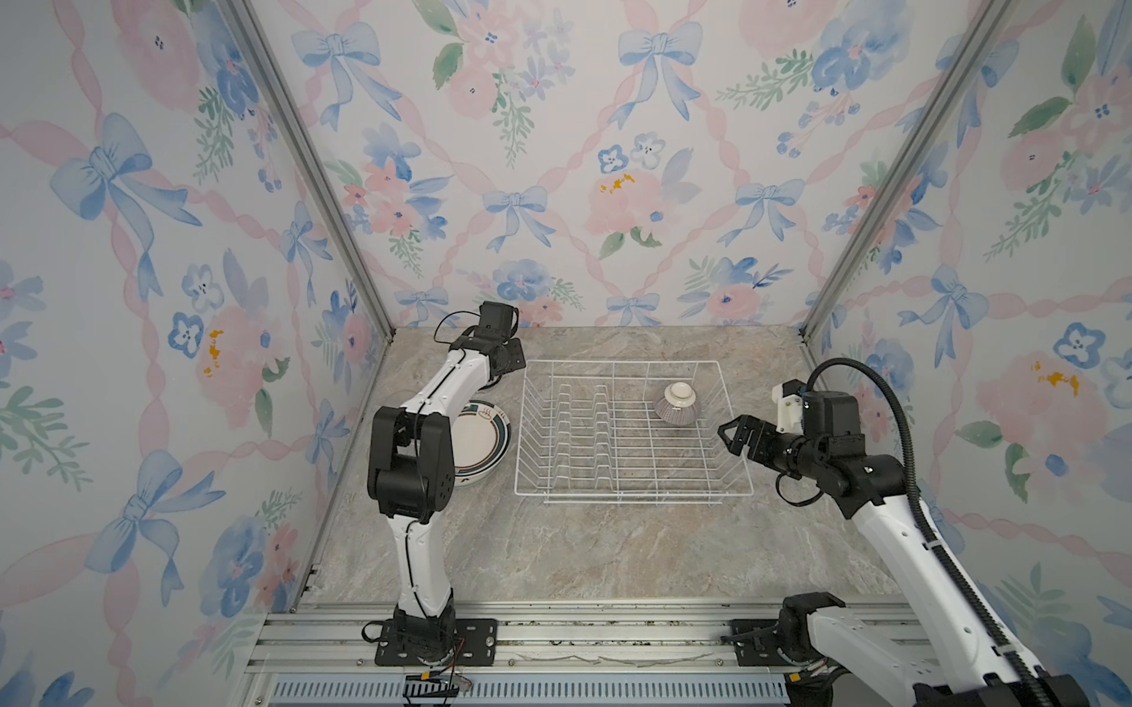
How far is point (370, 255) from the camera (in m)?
1.07
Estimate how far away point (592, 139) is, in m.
0.88
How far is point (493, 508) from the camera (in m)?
0.91
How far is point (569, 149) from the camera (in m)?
0.89
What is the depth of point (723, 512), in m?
0.91
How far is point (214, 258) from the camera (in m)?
0.67
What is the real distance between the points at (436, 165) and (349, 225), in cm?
26.5
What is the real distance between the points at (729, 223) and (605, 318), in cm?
39.6
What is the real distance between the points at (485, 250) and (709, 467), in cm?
72.2
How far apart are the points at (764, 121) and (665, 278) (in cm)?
39.4
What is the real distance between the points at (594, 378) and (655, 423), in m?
0.20
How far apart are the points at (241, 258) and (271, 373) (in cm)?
20.0
